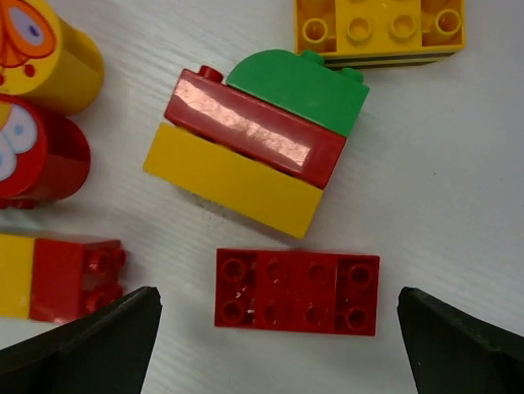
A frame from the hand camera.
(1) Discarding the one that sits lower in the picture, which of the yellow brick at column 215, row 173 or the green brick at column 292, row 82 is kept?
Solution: the green brick
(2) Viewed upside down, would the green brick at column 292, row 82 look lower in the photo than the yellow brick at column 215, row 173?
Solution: yes
